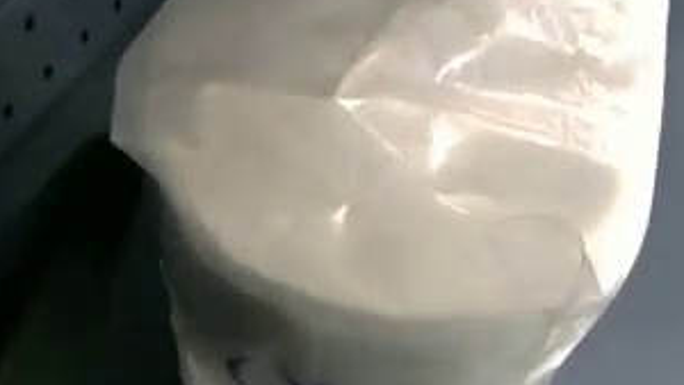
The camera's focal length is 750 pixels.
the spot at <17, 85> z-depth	0.307 m
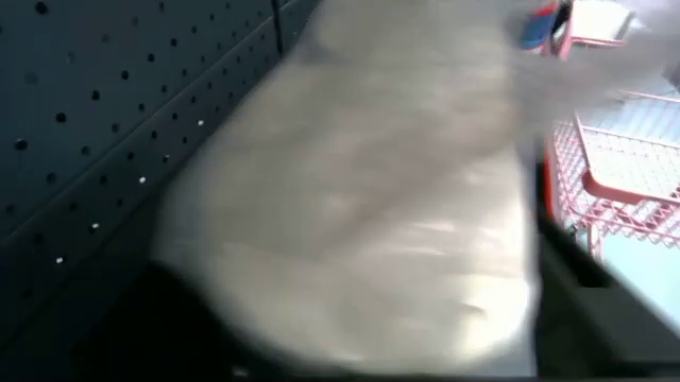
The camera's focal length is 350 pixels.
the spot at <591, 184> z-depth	0.581 m
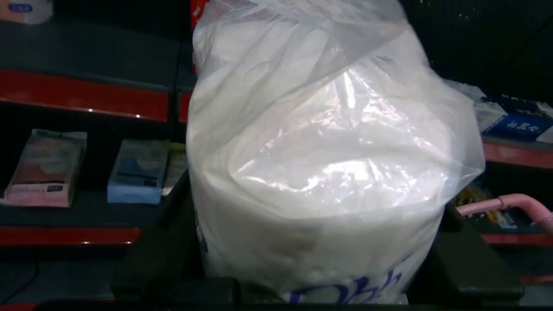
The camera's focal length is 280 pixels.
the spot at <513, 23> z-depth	0.720 m
